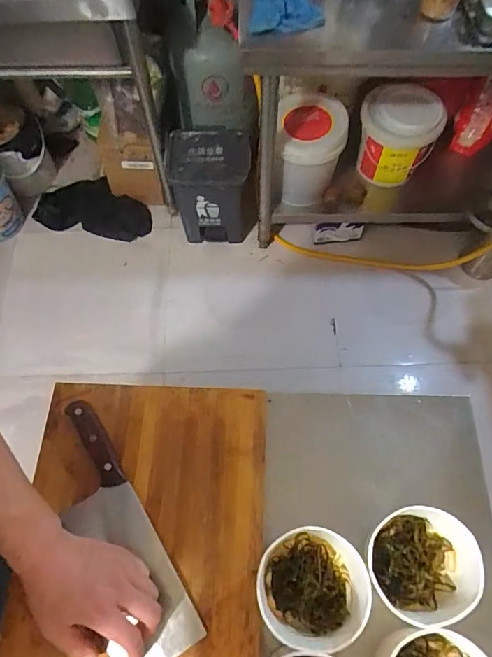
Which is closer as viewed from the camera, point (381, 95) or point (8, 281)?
point (381, 95)

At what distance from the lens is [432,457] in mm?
572

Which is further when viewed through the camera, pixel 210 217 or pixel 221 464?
pixel 210 217

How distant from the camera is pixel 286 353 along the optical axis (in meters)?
1.554

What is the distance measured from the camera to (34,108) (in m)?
1.842

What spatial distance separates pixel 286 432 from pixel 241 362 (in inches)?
37.41

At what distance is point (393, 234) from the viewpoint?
1614 mm

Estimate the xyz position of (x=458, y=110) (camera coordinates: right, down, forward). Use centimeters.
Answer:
(74.0, -75.4, 155.8)

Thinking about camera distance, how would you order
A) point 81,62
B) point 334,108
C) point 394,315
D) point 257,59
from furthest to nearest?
point 394,315 → point 334,108 → point 81,62 → point 257,59

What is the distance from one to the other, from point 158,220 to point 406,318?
1055mm

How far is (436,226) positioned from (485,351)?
0.464 m

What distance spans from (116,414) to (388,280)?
1.204 metres

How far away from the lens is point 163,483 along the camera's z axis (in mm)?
558

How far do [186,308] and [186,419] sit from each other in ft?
3.632

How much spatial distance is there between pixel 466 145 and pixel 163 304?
1266mm

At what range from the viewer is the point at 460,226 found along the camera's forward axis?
60.17 inches

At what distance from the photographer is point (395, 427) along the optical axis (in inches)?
23.53

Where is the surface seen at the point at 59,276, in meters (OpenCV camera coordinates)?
(-0.736, -0.204, 1.752)

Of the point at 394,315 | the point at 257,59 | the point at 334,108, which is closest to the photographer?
the point at 257,59

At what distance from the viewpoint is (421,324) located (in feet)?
4.939

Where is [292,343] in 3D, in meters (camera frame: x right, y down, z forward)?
(0.166, 0.054, 1.555)

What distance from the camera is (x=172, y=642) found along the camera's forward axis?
48.2 centimetres

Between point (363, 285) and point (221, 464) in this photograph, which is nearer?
point (221, 464)
